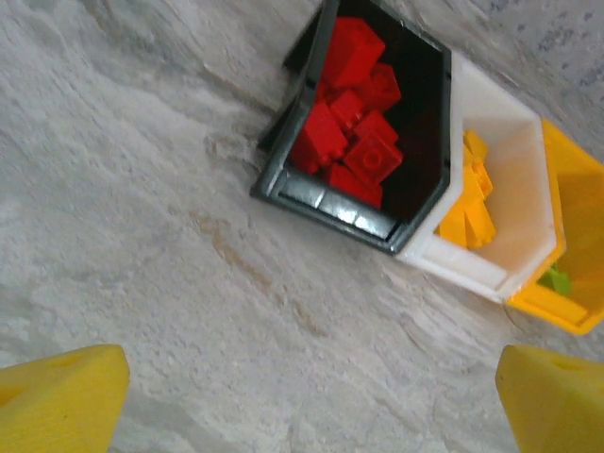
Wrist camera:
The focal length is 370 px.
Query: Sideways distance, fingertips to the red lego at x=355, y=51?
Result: 3.2cm to the right, more or less.
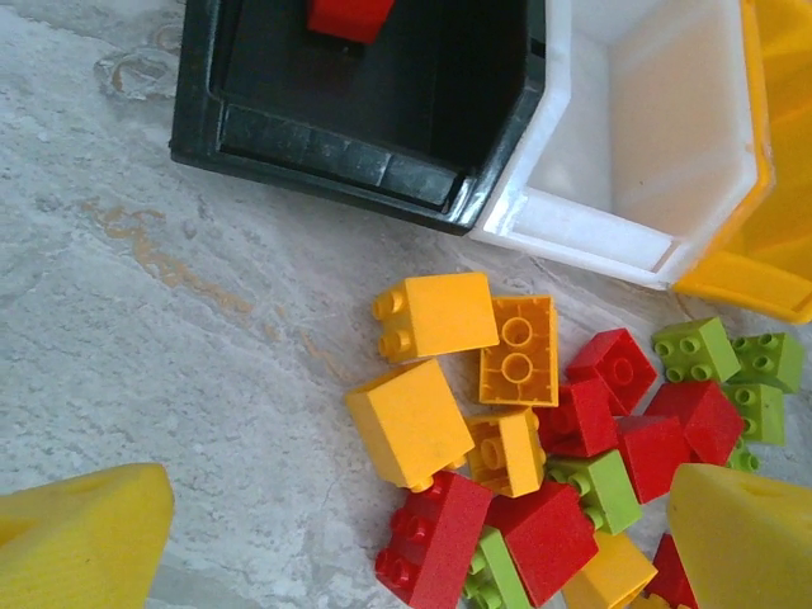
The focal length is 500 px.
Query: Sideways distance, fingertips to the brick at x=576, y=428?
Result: 7.1cm to the right, more or less.
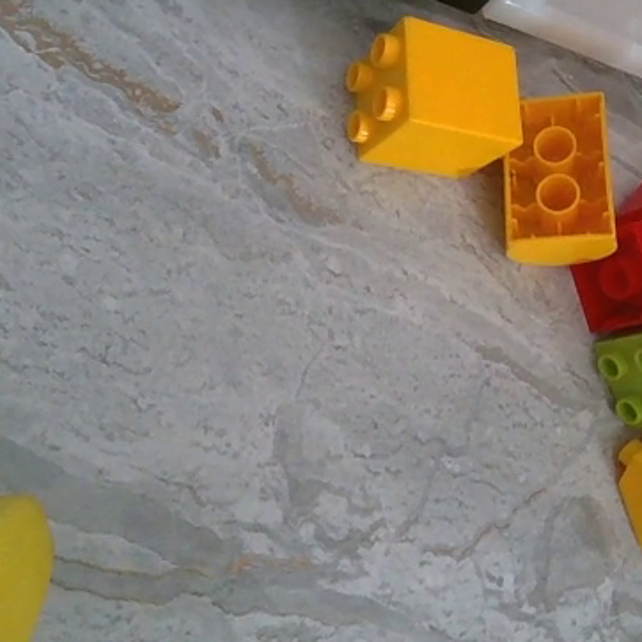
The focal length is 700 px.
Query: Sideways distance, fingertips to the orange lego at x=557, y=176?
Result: 5.0cm to the right, more or less.
